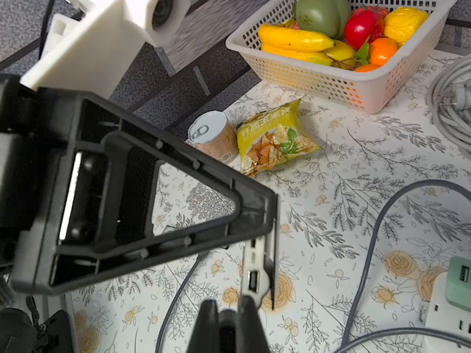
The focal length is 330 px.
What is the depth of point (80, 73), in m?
0.15
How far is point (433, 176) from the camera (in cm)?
41.3
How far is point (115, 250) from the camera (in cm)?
11.6
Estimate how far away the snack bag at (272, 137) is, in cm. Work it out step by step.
Actual size: about 10.5 cm
Edges: (239, 150), (300, 127)
Apparent size = sqrt((300 - 239)^2 + (150 - 127)^2) = 65 px
Distance from the camera = focal length * actual size / apparent size = 330 * 10.5 / 65 = 53.3 cm
